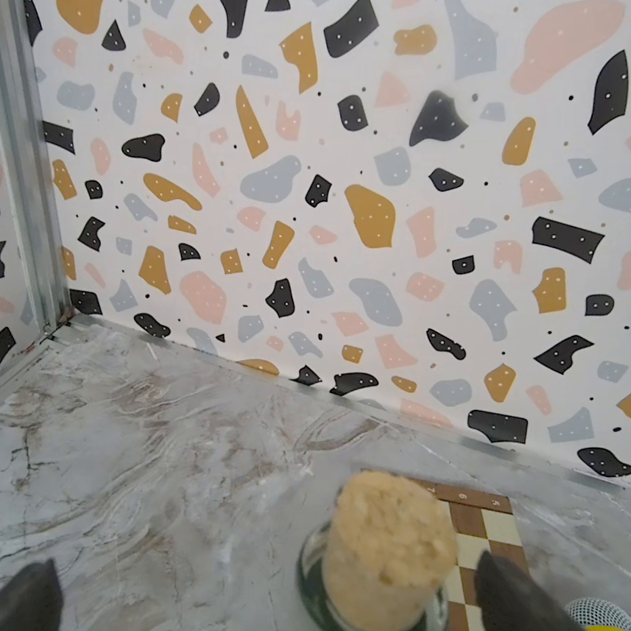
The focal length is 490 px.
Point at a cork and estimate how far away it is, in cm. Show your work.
Pixel: (386, 533)
Edges: (338, 614), (425, 488)
Apparent size = sqrt((425 - 338)^2 + (614 - 488)^2) = 153 px
Physical size ≈ 2.6 cm
Distance = focal length * physical size / apparent size = 490 * 2.6 / 153 = 8.3 cm
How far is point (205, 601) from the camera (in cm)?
34.1
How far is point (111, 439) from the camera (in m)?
0.448
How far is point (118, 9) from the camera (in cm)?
44.0
